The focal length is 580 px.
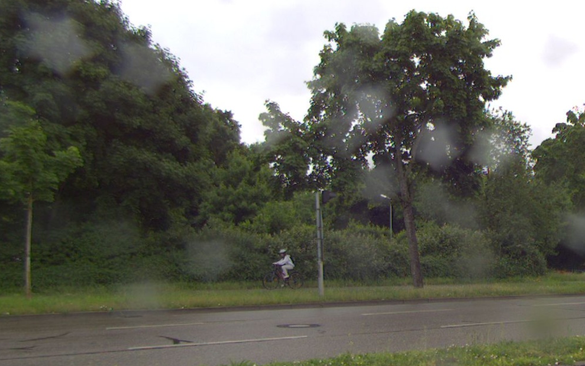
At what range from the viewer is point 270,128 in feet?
74.6

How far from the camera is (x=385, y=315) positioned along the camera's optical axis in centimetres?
1290

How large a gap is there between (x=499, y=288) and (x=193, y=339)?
1477 cm

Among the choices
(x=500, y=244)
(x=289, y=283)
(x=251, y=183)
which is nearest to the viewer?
(x=289, y=283)

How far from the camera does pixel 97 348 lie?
900cm

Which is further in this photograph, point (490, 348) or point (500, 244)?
point (500, 244)

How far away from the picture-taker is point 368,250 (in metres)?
27.7

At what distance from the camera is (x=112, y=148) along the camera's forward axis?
2294cm

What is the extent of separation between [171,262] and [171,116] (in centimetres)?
581

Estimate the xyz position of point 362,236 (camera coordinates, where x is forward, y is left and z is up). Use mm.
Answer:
(28587, -3474, -2528)

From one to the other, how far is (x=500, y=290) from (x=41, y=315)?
15030mm

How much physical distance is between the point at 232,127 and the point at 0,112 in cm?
2673

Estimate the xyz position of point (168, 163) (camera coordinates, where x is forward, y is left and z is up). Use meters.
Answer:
(23.12, 4.51, 0.64)

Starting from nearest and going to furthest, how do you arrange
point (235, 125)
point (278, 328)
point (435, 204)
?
point (278, 328) → point (435, 204) → point (235, 125)

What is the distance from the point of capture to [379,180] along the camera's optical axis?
22.2 meters

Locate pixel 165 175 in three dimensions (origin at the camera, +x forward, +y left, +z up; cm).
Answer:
(2351, 473, 21)

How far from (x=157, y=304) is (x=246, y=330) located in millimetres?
6508

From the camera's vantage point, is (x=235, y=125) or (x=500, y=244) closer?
(x=500, y=244)

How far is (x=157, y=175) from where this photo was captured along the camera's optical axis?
24.0 metres

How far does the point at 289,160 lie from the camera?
807 inches

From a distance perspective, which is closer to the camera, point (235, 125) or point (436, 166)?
point (436, 166)

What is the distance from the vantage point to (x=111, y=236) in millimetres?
23653

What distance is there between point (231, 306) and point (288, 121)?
298 inches
